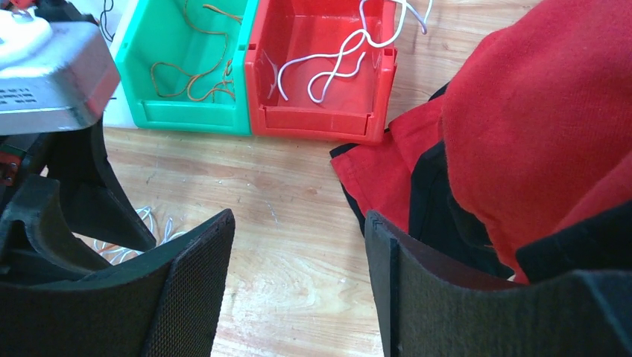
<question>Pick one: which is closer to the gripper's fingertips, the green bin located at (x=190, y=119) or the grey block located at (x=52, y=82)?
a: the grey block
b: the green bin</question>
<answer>a: the grey block</answer>
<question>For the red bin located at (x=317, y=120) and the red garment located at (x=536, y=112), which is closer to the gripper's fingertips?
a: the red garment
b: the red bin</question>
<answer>a: the red garment</answer>
